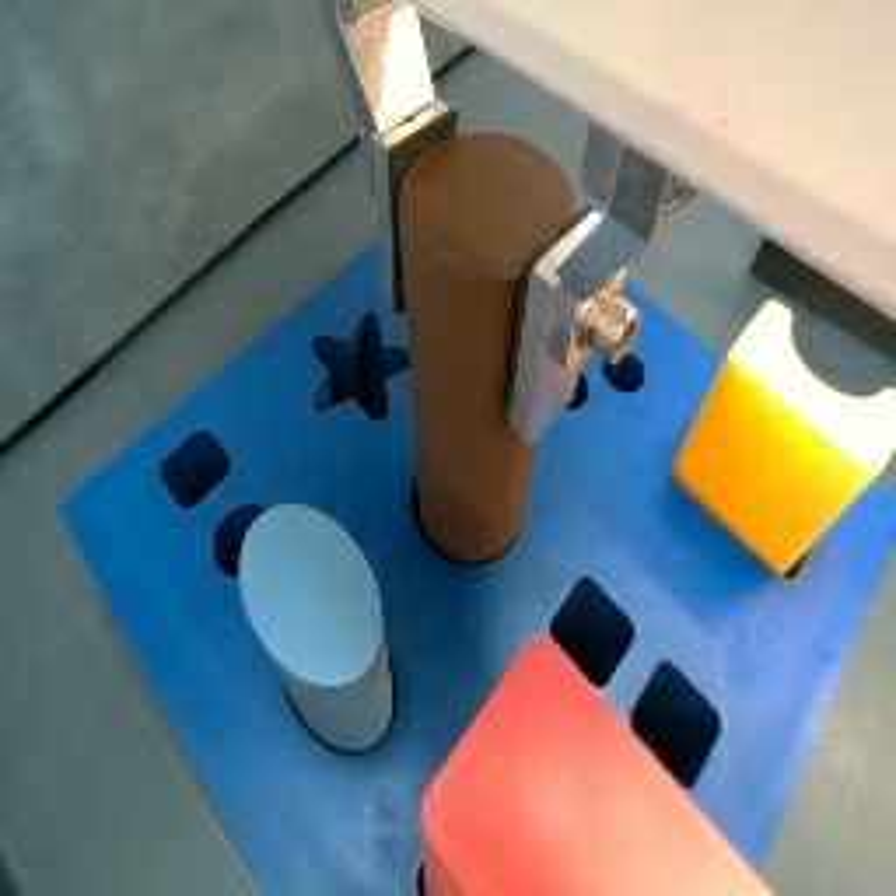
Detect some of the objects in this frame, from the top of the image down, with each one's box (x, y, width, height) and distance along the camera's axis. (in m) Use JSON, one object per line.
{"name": "blue board with holes", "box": [63, 248, 833, 648], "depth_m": 0.179}
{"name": "yellow block", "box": [676, 301, 220, 273], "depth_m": 0.173}
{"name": "light blue oval cylinder", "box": [238, 504, 154, 248], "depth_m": 0.136}
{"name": "red block", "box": [424, 640, 346, 256], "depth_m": 0.071}

